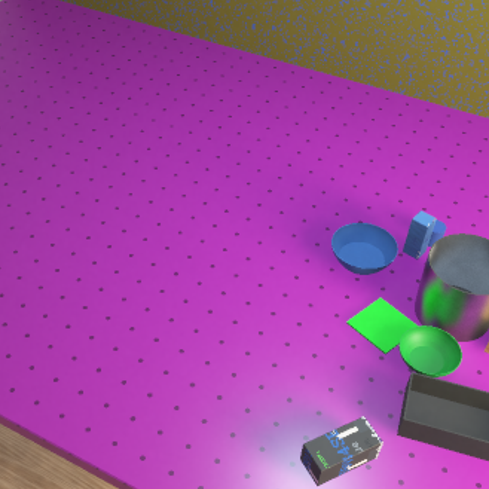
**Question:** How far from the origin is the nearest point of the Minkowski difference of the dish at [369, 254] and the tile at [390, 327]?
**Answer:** 4 centimetres

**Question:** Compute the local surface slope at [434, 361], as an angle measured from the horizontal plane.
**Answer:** 1°

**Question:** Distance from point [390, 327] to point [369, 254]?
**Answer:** 16 centimetres

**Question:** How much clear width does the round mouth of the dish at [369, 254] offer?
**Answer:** 11 centimetres

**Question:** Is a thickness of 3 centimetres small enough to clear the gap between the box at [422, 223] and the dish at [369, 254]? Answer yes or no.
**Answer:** no

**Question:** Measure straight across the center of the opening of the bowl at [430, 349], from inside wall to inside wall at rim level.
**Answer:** 9 centimetres

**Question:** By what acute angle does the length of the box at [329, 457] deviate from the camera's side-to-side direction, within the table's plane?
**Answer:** 28°

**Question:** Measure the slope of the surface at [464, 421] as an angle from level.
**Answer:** 0°

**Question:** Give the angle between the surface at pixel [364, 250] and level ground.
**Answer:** 2°

